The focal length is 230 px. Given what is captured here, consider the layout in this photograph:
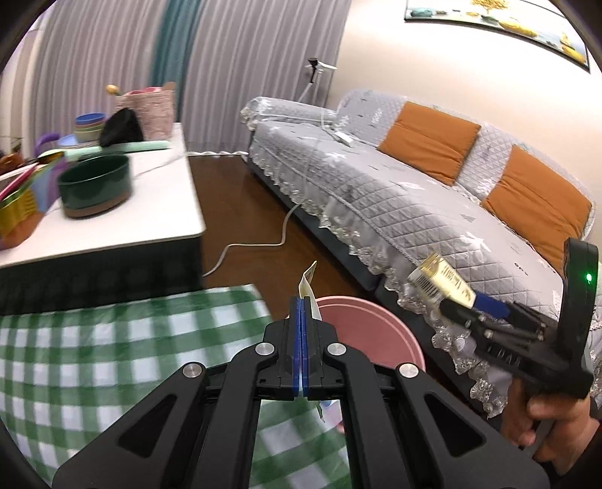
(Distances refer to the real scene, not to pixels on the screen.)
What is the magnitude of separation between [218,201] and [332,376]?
1250mm

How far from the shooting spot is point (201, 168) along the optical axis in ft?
5.249

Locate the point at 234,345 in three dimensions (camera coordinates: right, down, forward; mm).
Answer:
(-81, 121, 253)

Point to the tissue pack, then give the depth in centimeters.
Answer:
(440, 284), 18.5 centimeters

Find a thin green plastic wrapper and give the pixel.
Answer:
[309,290]

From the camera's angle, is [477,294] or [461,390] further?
[461,390]

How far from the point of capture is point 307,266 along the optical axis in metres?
0.898

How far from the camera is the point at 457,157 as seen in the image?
88.0cm

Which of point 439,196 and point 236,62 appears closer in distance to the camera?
point 439,196

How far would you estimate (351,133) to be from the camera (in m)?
1.534

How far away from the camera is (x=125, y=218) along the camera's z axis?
247mm

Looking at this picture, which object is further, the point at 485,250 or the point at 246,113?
the point at 246,113

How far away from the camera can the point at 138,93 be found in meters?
0.484

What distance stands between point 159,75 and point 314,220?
173.7 centimetres

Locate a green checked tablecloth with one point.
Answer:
(94, 361)

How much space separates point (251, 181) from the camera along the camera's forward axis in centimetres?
153.5

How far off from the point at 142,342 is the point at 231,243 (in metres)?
0.719

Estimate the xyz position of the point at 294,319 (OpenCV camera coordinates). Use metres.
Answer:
(-0.003, 0.034, 0.103)

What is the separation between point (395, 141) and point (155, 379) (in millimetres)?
1358

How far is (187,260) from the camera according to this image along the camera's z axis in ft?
0.893
